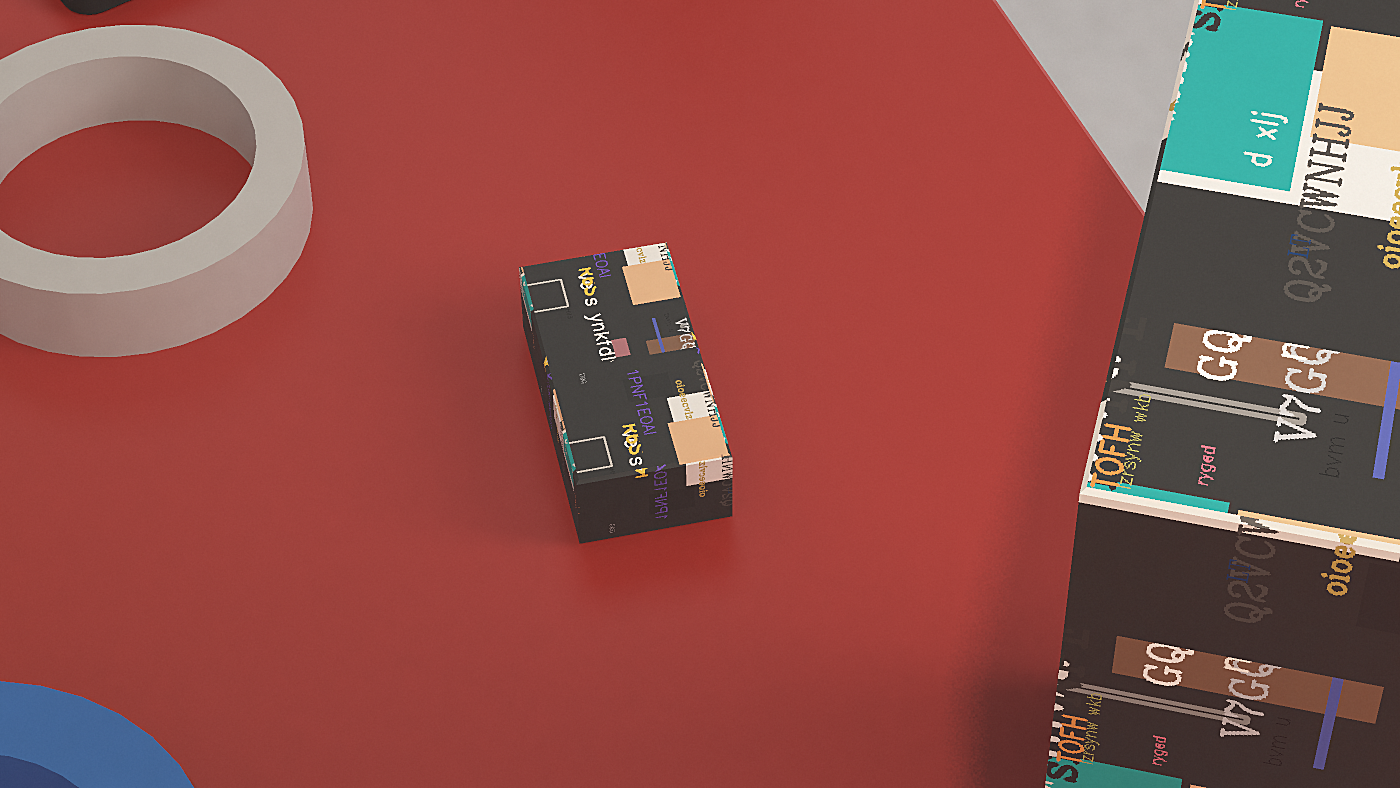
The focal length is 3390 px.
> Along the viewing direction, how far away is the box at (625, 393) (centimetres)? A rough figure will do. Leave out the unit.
84
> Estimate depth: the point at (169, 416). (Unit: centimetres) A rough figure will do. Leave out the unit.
87
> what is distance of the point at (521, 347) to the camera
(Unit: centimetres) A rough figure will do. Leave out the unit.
88
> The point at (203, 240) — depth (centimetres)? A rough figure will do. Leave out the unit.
88
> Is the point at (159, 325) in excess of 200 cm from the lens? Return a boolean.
false
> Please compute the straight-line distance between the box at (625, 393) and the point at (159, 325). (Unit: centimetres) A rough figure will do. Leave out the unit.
13
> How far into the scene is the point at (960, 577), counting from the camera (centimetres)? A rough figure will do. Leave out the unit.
83
